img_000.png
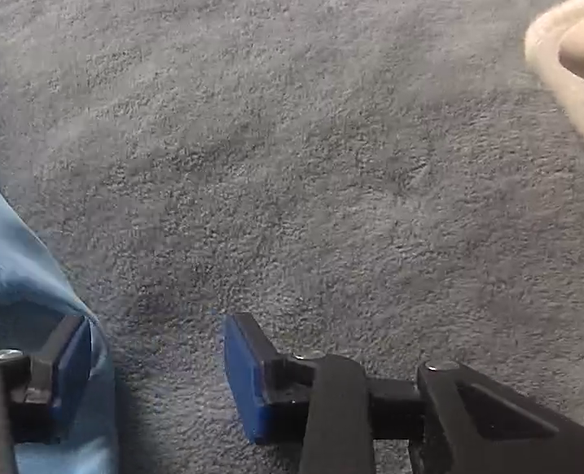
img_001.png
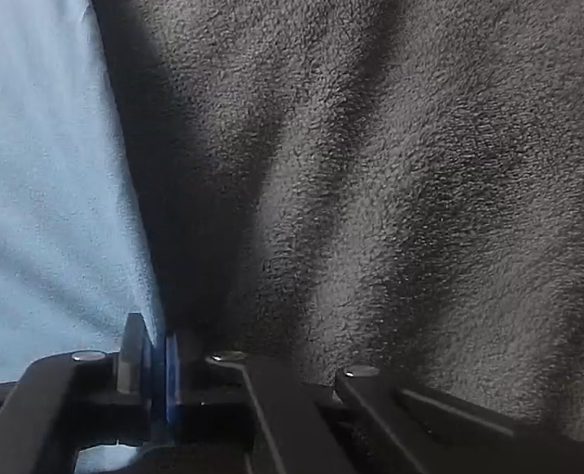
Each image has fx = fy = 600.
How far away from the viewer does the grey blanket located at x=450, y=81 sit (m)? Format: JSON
{"result_m": 0.21}

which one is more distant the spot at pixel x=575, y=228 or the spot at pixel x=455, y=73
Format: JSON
{"result": "spot at pixel x=455, y=73"}

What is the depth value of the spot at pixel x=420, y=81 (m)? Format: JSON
{"result_m": 0.21}

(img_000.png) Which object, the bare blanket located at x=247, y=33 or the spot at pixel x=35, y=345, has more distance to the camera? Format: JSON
{"result": "bare blanket located at x=247, y=33"}

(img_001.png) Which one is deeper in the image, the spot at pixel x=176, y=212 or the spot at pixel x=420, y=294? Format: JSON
{"result": "spot at pixel x=176, y=212"}

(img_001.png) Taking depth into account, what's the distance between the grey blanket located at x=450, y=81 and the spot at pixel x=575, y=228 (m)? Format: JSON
{"result_m": 0.07}

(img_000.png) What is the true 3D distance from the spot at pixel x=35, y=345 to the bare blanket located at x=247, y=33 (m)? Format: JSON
{"result_m": 0.19}

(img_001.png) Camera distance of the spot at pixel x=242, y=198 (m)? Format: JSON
{"result_m": 0.21}

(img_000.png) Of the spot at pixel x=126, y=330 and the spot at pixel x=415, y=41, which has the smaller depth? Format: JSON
{"result": "spot at pixel x=126, y=330"}

